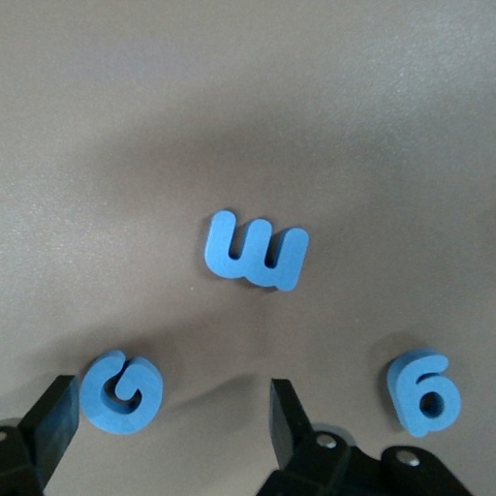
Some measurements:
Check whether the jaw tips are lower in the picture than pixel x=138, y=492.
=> no
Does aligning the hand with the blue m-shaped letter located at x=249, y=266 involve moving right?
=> yes
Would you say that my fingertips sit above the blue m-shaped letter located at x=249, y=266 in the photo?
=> no
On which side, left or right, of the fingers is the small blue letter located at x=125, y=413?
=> left
